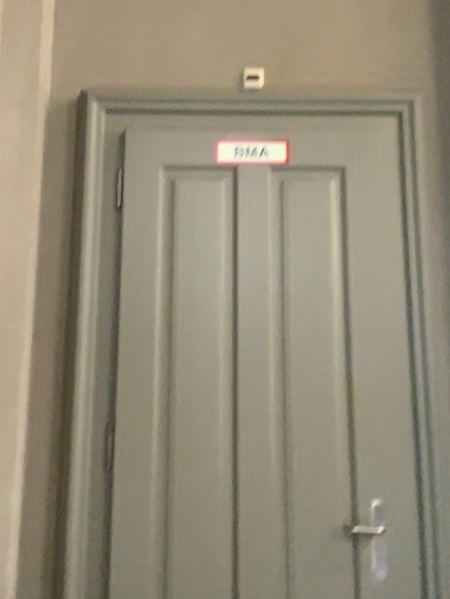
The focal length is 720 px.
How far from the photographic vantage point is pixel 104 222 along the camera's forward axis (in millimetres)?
2787

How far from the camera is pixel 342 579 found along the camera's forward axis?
8.56ft

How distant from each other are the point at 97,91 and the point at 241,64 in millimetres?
625

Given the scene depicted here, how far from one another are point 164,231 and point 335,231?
669 millimetres

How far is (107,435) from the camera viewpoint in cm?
266

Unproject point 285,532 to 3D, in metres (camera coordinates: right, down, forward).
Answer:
(0.21, 0.83, 2.62)

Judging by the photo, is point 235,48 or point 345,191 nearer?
point 345,191

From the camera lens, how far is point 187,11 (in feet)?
10.1

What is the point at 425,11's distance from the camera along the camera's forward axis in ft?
10.3

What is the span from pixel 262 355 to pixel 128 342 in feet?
1.66

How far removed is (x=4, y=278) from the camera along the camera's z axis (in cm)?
272

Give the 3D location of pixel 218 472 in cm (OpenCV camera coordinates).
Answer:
(-3, 63, 265)

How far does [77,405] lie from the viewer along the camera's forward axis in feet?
8.81

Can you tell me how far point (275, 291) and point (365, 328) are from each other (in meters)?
0.37

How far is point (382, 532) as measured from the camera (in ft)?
8.71

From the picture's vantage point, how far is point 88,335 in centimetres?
272

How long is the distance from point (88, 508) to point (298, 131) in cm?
167

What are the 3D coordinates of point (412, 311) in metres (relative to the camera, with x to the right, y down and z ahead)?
(0.73, 0.05, 2.84)

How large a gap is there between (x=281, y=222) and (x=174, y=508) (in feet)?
3.79
